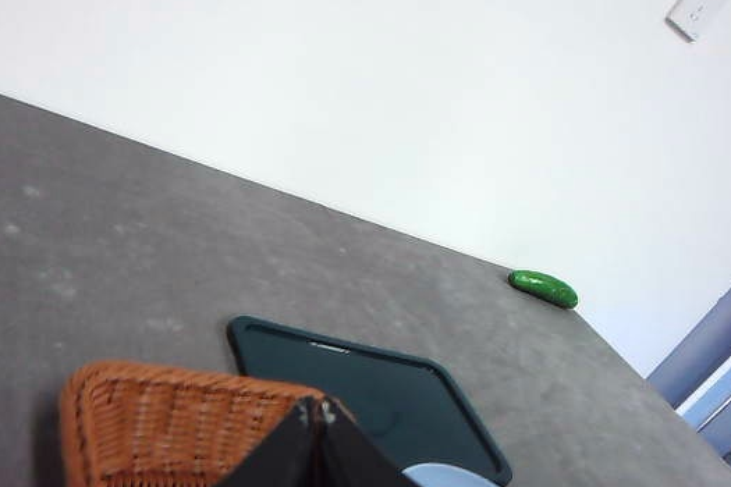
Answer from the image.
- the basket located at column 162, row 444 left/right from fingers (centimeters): 9 to the left
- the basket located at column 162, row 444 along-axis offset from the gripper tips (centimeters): 21
